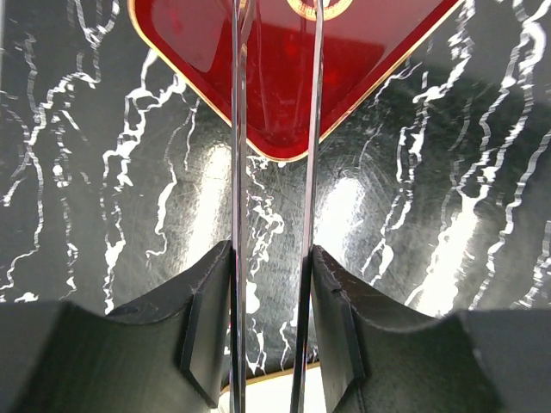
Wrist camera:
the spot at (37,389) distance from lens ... 0.033m
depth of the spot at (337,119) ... 0.260m
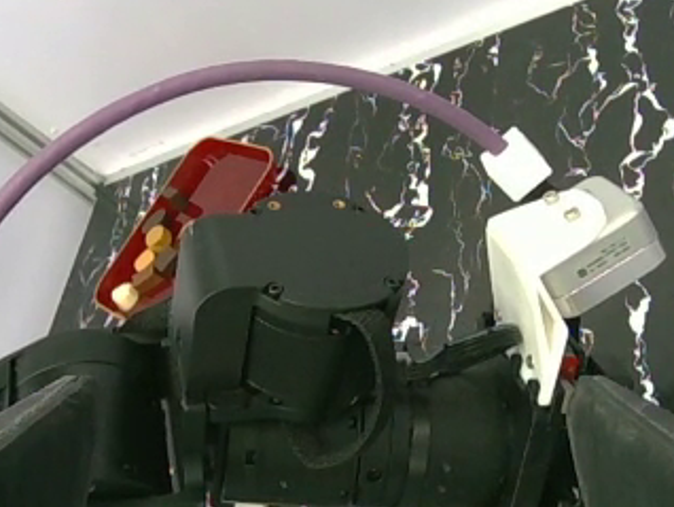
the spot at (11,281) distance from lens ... 1.055m
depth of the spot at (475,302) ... 0.656m
